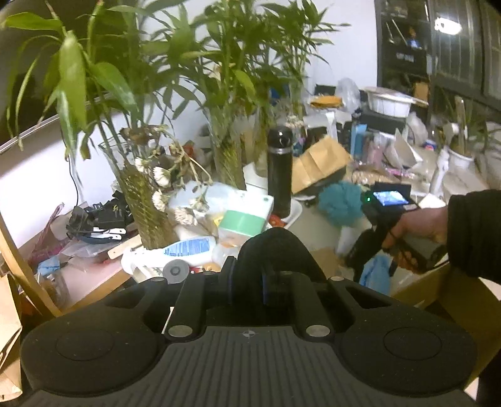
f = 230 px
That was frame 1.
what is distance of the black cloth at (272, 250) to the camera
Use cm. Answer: 12.9cm
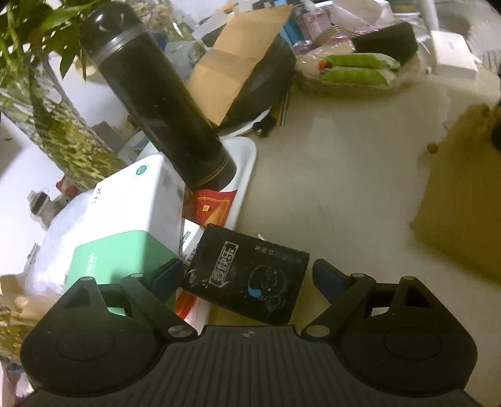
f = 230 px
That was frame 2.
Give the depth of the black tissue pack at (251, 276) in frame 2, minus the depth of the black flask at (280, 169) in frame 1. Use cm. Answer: -38.8cm
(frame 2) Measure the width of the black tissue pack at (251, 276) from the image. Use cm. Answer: 5.1cm
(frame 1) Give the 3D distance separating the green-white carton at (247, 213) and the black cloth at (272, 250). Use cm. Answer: 36.6cm
